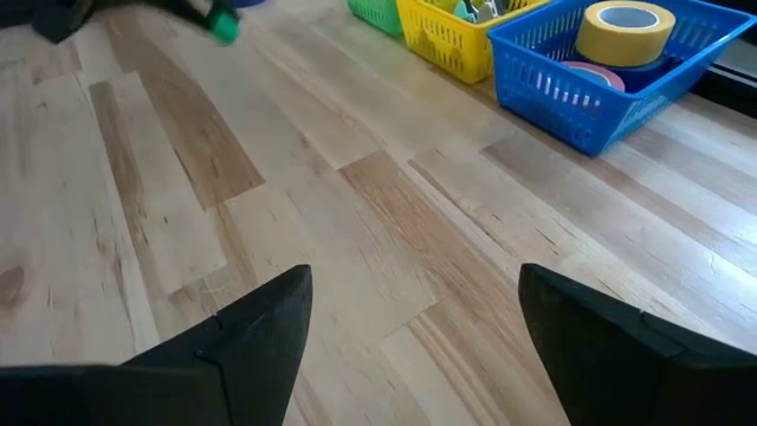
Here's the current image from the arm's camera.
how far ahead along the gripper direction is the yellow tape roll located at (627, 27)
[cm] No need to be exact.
20
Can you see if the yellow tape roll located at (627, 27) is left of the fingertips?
no
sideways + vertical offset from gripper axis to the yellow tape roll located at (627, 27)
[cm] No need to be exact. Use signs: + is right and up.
(16, 8)
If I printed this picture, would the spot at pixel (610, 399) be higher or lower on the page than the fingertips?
lower
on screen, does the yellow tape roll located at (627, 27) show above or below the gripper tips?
above
